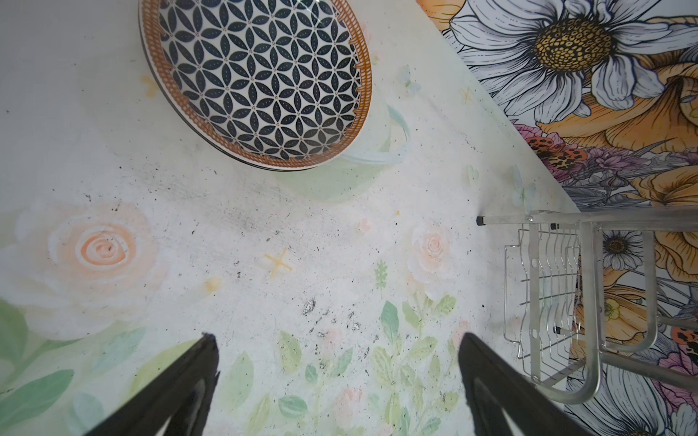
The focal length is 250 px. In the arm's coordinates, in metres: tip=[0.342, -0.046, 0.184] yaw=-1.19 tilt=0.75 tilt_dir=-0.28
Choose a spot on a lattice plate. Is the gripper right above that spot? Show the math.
Lattice plate: at (260, 75)
Spot straight below the gripper: (251, 281)
Gap right in the image ≈ -0.001 m
Gap up in the image ≈ 0.187 m
Image right, in the arm's axes = (cos(yaw), sin(yaw)) = (cos(-1.19), sin(-1.19)) = (0.372, -0.928)
Image up, in the arm's axes = (-sin(yaw), cos(yaw)) = (0.928, 0.372)
Move = gap right * image right + gap up * image up = -0.001 * (0.372, -0.928) + 0.187 * (0.928, 0.372) = (0.173, 0.070) m
Goal = tip + move = (0.342, -0.046) + (0.173, 0.070) = (0.515, 0.024) m
Distance to move = sqrt(0.173^2 + 0.070^2) = 0.187 m
Lined up (within 0.02 m)? 0.187 >= 0.02, so no
